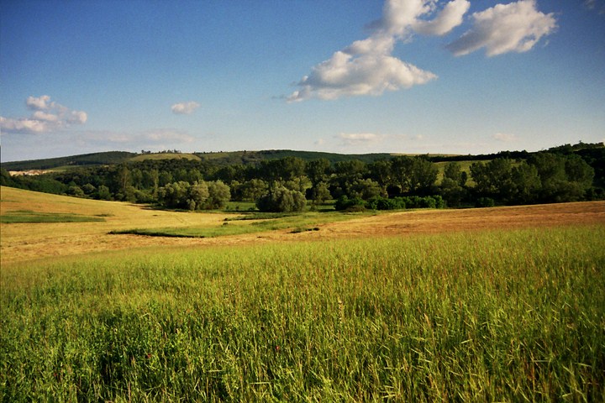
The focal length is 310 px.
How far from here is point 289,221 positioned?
49.5 meters

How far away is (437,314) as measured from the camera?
442cm

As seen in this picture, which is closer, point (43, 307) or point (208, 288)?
point (208, 288)

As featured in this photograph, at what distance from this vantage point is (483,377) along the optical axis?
2.56m

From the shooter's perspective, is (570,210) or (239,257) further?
(570,210)

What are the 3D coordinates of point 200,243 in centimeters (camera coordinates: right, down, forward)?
(-979, 407, 3005)

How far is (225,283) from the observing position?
809 cm

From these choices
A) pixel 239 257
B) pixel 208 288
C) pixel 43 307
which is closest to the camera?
pixel 208 288

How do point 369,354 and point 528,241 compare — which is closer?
point 369,354

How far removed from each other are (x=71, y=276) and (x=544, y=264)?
16907 millimetres

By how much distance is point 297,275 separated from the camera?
332 inches

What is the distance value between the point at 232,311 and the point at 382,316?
255 cm

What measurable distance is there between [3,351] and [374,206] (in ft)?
208

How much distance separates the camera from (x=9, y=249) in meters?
34.6

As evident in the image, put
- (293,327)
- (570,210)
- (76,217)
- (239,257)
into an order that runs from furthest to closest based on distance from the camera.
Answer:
(76,217), (570,210), (239,257), (293,327)

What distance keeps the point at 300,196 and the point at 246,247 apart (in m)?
52.3

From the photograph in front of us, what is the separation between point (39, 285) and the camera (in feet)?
40.2

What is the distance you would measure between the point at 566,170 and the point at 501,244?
246ft

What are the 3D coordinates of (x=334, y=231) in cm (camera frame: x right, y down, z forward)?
(332, 314, 3297)

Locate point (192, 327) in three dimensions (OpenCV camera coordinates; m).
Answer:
(-1.91, 2.17, 5.41)

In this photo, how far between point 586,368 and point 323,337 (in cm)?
255

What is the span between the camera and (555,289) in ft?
17.0

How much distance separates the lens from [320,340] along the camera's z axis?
3.84m
